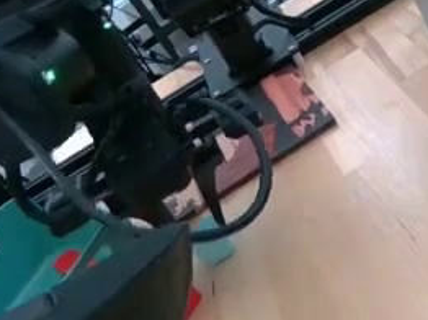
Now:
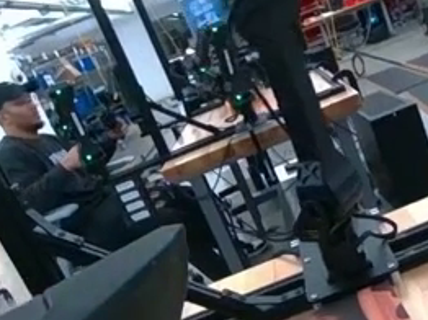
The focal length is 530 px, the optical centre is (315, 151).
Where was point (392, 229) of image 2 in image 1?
[290, 13]
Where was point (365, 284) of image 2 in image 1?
[268, 72]
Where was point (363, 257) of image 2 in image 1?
[262, 44]
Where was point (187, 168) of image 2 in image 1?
hidden
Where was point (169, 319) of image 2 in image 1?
on the gripper
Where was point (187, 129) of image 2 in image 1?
out of view
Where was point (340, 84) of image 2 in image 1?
out of view
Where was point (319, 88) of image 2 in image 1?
out of view
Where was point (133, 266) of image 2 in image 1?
on the gripper
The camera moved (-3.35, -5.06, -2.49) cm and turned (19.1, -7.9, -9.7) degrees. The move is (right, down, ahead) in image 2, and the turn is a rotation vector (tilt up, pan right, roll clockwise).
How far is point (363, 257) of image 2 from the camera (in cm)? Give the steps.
In image 1: (262, 44)
Lens distortion: small
Corrected for the turn = (262, 44) rotated by (-19.1, 7.9, 9.7) degrees = (339, 221)
Shift in y = 221 - 257 = -36 px
Pixels from centre = 221 - 151 = 70 px
Depth = (focal length * move down - pixels from centre * move ahead) / shift = (530 * (-5.06) - 70 * (-2.49)) / (-36) = (-2681.8 - (-174.3)) / (-36) = -2507.5 / (-36) = 69.7 cm
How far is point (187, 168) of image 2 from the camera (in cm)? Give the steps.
In image 1: hidden, so can't triangulate
Depth ~ 188.8 cm
